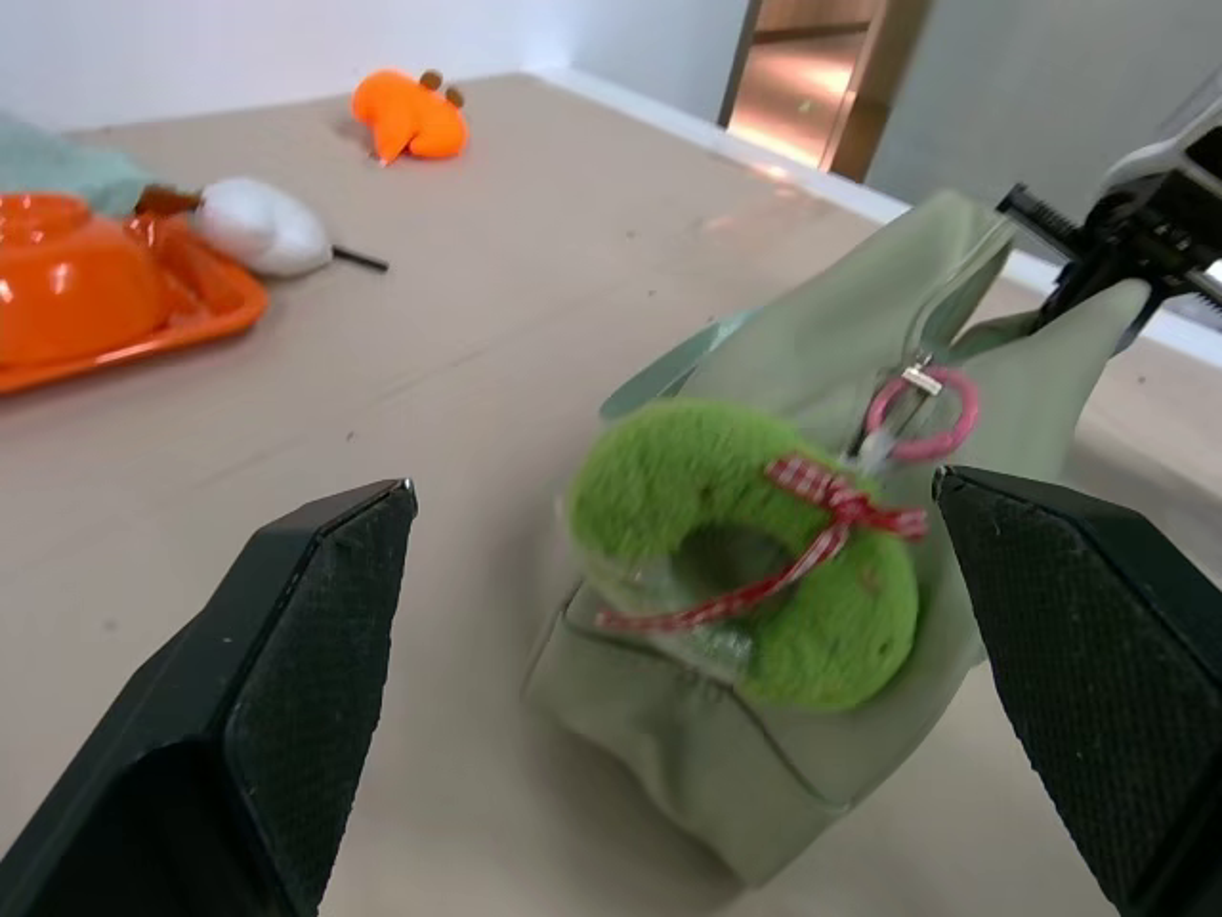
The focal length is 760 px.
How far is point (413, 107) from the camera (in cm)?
58.8
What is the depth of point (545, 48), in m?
0.861
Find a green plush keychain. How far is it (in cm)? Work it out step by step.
Pixel: (690, 478)
Opposite edges: (579, 472), (915, 627)
Apparent size = sqrt((915 - 579)^2 + (627 - 472)^2) = 370 px
True size ≈ 7.5 cm
Depth = focal length * true size / apparent size = 760 * 7.5 / 370 = 15.4 cm
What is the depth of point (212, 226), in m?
0.388
